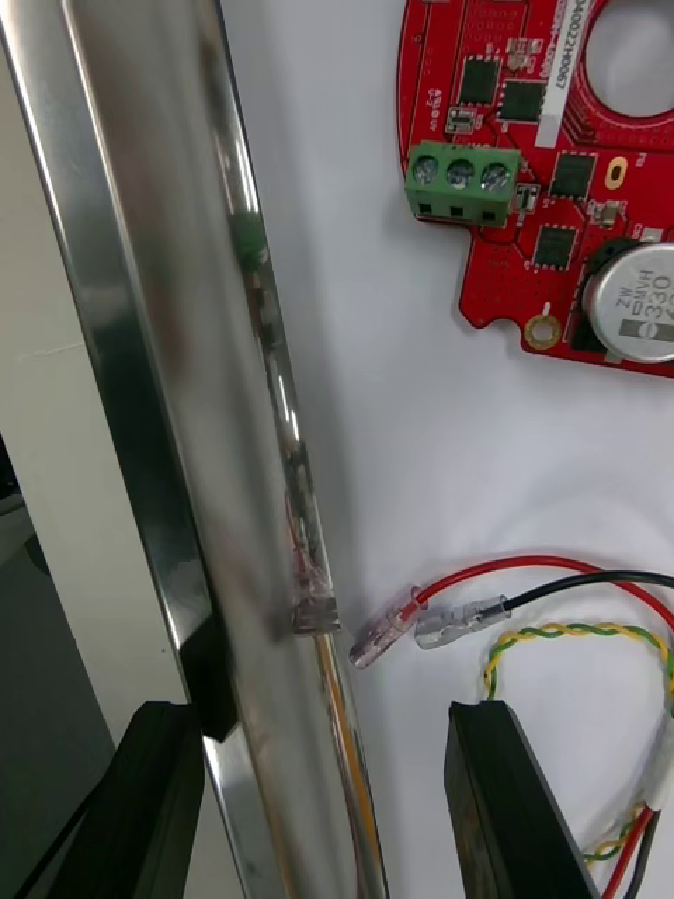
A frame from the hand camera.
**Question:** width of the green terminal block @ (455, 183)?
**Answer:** ~1.6 cm

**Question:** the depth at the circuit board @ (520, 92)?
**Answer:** ~8.5 cm

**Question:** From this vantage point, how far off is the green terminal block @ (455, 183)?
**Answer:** ~8.2 cm

